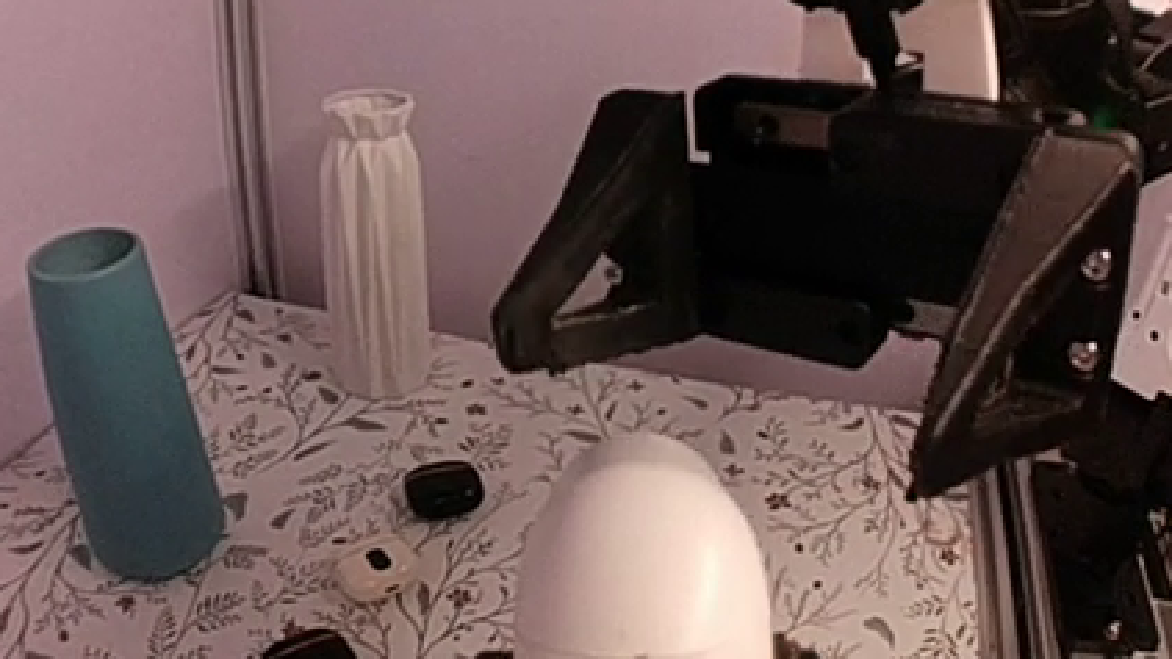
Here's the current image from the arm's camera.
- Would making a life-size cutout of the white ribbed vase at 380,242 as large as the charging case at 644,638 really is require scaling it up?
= no
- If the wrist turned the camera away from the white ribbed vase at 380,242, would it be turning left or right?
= right
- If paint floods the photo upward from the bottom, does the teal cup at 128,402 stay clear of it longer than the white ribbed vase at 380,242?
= no
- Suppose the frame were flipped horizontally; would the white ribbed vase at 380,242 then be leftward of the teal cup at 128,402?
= yes
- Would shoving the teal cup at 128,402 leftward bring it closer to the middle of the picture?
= no
